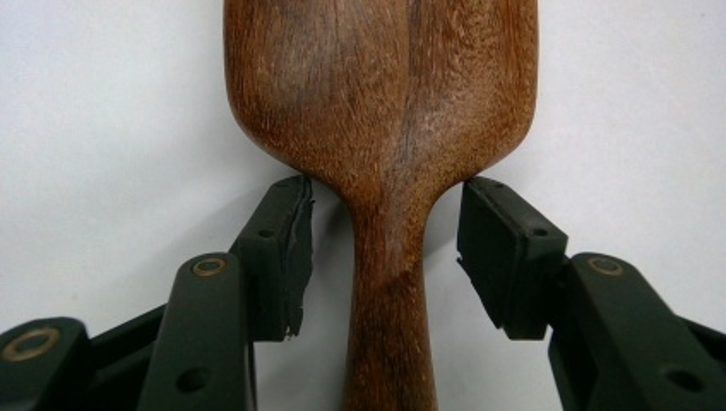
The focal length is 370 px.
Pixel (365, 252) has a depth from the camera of 8.4 cm.
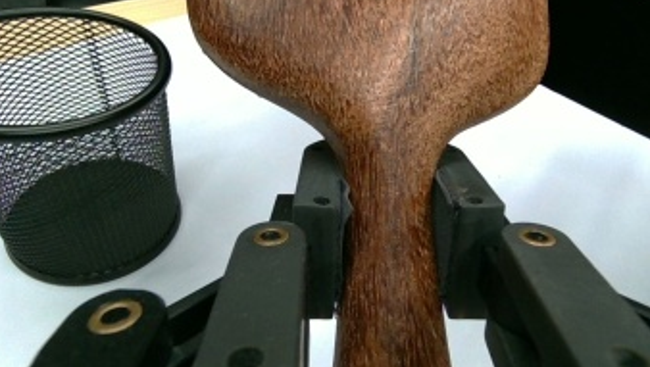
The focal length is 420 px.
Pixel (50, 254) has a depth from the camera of 19.4 cm.
